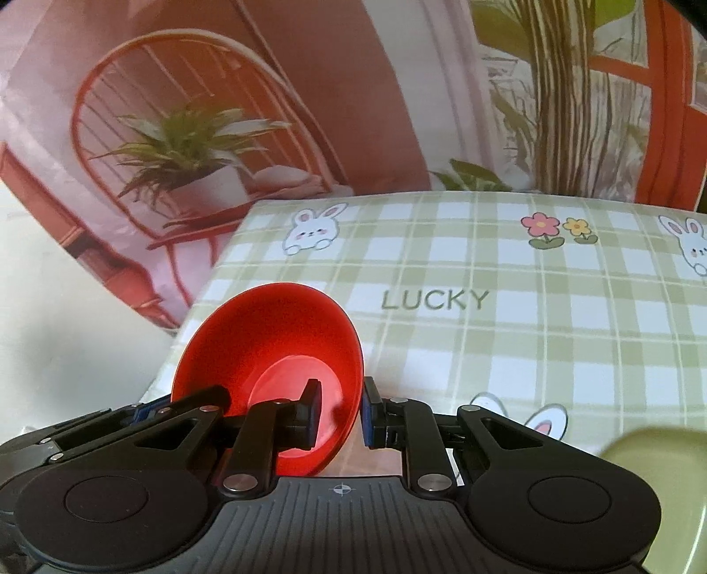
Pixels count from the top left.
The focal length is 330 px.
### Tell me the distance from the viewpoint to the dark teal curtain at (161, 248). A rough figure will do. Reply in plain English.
There isn't a dark teal curtain in this view.

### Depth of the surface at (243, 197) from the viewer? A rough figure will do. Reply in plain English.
The surface at (243, 197) sits about 19 inches away.

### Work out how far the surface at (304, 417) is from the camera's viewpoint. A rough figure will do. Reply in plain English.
Maybe 4 inches.

